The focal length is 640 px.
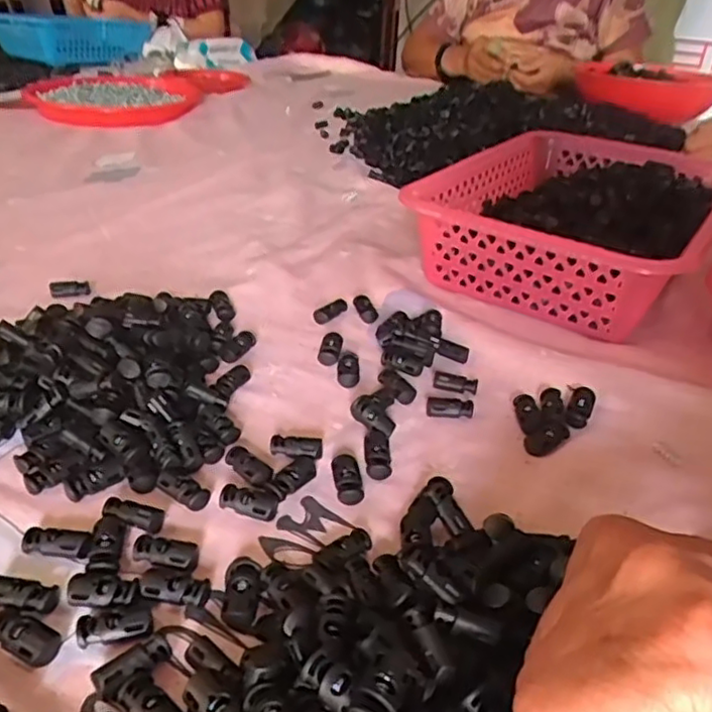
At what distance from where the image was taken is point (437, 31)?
135.5cm

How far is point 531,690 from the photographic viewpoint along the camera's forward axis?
0.538 ft

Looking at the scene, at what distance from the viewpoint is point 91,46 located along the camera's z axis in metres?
1.211

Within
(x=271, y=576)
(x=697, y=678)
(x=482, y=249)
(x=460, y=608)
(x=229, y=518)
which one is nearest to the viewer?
(x=697, y=678)

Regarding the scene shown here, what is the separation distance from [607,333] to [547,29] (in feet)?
3.081

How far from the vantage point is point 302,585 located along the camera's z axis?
26.9 cm

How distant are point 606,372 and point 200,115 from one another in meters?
0.726

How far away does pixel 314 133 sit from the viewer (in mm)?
887

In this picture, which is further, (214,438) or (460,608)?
(214,438)

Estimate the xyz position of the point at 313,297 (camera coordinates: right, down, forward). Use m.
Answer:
(-0.033, -0.045, 0.492)

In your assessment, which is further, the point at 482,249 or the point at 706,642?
the point at 482,249

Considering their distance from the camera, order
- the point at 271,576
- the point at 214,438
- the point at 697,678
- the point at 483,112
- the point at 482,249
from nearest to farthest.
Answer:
the point at 697,678, the point at 271,576, the point at 214,438, the point at 482,249, the point at 483,112

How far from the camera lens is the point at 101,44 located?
4.027ft

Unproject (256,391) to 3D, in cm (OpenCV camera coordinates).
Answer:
(-6.1, 2.2, 39.3)

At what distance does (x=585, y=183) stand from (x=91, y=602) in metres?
0.496

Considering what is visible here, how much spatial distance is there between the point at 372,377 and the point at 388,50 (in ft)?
8.567

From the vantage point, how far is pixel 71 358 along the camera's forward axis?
35.9 cm

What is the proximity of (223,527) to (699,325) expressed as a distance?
1.272ft

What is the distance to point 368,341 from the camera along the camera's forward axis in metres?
0.449

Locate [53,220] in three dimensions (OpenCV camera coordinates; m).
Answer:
(-0.275, -0.124, 0.584)

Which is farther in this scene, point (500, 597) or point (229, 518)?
point (229, 518)

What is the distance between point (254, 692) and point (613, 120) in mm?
860

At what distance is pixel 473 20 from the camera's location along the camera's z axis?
4.176ft
